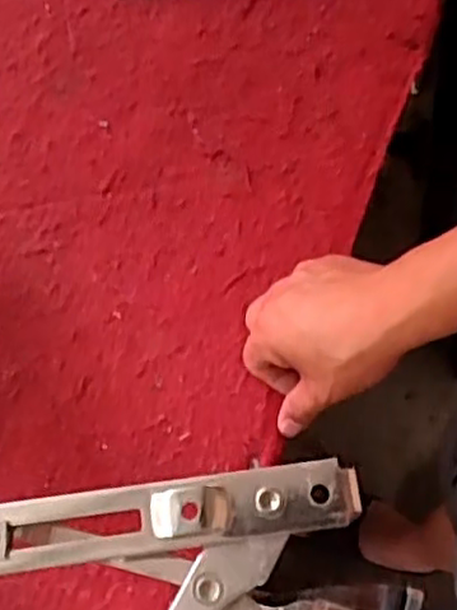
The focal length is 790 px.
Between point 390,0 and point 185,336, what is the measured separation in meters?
0.38

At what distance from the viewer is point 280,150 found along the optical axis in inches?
26.42

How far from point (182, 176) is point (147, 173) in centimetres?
3.1

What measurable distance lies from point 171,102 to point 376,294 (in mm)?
279

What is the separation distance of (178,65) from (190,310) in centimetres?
22.2

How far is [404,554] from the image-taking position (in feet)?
4.28

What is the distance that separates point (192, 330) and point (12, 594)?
0.23 m

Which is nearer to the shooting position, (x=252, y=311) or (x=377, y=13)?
(x=252, y=311)

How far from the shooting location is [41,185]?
2.197 feet

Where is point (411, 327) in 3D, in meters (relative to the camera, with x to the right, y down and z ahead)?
(0.113, 0.014, 0.485)

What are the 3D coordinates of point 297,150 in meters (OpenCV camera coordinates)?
(0.058, -0.130, 0.672)

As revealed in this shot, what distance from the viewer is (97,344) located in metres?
0.61

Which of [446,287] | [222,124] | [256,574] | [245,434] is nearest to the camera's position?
[256,574]

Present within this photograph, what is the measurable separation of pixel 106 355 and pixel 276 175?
208mm

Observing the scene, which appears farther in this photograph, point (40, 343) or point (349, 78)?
point (349, 78)

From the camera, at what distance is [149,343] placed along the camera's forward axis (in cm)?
61.8

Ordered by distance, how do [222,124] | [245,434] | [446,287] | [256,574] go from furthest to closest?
[222,124]
[245,434]
[446,287]
[256,574]

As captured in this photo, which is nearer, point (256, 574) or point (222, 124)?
point (256, 574)

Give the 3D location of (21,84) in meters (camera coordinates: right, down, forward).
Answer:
(-0.185, -0.196, 0.712)

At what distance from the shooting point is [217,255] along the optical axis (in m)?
0.62

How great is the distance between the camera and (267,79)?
68.0 cm

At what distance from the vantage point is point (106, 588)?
55.4 centimetres

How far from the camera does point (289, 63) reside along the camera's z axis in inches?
27.01
